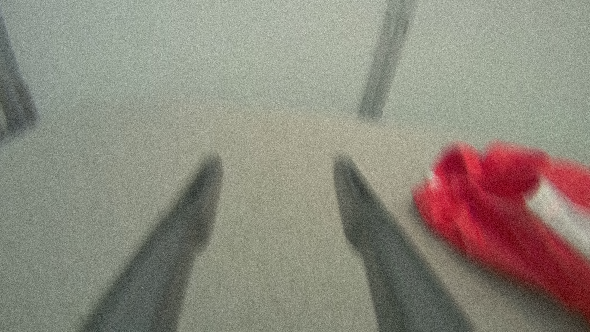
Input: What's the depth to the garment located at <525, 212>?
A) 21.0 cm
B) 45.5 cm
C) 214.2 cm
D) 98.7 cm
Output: A
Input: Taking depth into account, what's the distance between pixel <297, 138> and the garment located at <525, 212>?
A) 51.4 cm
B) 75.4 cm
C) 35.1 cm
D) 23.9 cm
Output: D
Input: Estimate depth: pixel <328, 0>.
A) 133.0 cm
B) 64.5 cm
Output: B
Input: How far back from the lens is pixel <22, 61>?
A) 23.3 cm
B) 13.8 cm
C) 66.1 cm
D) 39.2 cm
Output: C
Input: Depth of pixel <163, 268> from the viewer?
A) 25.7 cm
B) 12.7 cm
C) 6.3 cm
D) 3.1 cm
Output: C
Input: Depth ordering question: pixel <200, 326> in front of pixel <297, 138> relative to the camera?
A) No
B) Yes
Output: B
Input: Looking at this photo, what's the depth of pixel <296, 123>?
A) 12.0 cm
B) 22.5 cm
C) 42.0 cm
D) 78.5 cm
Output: C
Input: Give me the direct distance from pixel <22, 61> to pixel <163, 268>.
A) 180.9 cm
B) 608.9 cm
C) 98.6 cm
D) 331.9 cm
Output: C
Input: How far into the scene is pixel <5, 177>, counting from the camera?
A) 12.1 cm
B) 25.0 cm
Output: B
